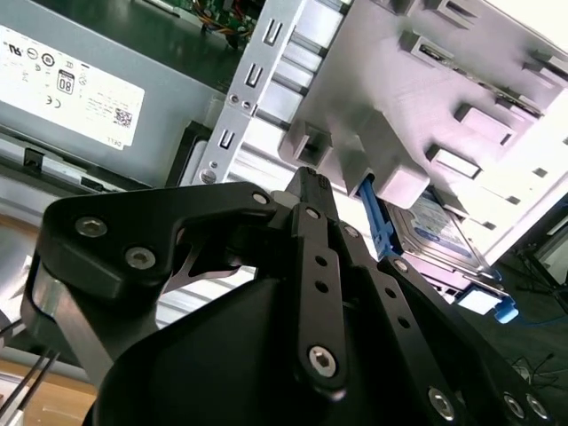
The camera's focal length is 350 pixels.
distance from camera to the point at (186, 339)? Roughly is fine.
Answer: 6 centimeters
From the camera, how far is the point at (547, 16)? Roughly is fine.
Answer: 30 centimeters
Depth reading at the point at (75, 211)? Roughly is fine.
Answer: 8 centimeters
camera to the point at (527, 319) distance pls
Roughly is fine.
Answer: 158 centimeters
Of the point at (431, 205) and the point at (437, 327), which lies nearer to the camera?
Answer: the point at (437, 327)
Please tell me the depth of the point at (170, 387) as seen from the camera. Roughly is fine.
Answer: 6 centimeters
Between the point at (437, 327) and the point at (431, 205), what's the distance? Roughly is fine.
Answer: 27 centimeters
